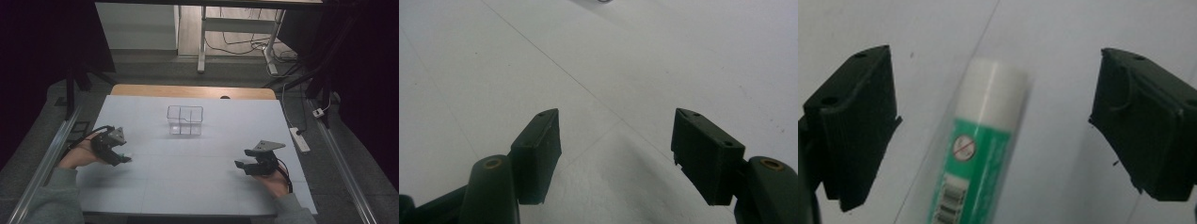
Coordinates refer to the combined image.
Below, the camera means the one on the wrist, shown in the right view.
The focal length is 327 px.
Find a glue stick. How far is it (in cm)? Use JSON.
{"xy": [975, 176], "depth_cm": 13.1}
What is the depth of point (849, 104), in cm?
7.7
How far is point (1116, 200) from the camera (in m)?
0.143
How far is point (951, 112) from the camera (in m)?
0.152
